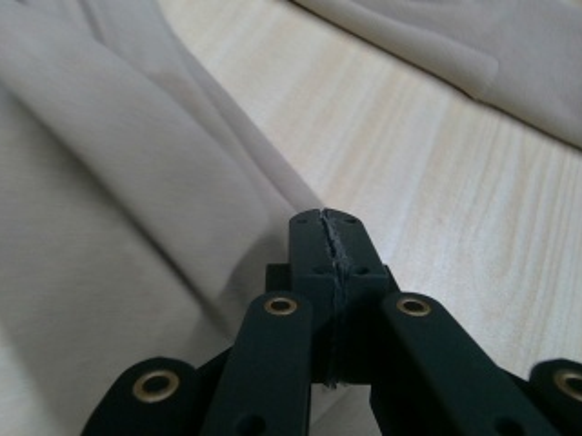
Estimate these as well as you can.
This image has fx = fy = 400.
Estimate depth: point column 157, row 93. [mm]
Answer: 121 mm
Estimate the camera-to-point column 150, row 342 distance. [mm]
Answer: 105 mm
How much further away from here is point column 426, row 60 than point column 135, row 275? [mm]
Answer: 63 mm
